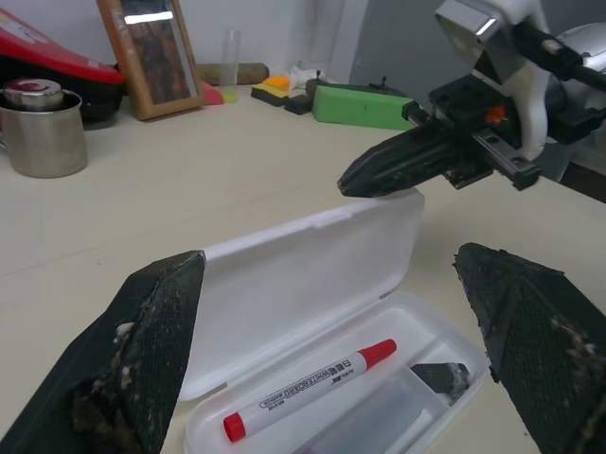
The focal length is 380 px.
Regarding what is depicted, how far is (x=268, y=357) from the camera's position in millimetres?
239

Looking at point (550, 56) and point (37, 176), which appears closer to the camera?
point (550, 56)

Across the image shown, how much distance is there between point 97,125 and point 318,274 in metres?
0.419

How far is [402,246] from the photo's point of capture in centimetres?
29.0

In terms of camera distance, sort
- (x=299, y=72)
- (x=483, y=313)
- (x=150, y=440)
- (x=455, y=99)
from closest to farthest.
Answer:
(x=150, y=440) → (x=483, y=313) → (x=455, y=99) → (x=299, y=72)

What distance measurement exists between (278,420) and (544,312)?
182mm

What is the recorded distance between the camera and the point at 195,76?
1.948 ft

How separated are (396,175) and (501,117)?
2.54 inches

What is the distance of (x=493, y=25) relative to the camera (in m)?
0.157

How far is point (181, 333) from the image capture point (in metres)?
0.082

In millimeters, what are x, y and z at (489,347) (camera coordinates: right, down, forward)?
(44, 28, 87)

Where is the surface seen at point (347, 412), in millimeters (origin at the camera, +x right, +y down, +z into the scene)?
(26, 111, 223)

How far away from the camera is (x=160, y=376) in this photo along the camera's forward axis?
0.070 meters

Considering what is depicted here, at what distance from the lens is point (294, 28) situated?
81.0 cm

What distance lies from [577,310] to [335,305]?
0.693 ft

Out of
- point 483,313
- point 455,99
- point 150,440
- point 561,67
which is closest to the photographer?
point 150,440

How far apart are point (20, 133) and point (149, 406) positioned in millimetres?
388

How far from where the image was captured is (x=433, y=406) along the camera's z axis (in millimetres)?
236

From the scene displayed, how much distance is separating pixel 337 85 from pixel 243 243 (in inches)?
24.30

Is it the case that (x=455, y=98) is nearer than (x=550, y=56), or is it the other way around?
(x=550, y=56)

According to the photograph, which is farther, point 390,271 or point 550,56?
point 390,271

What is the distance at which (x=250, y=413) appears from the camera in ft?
0.690

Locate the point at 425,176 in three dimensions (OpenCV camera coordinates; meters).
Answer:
(0.072, -0.032, 0.219)
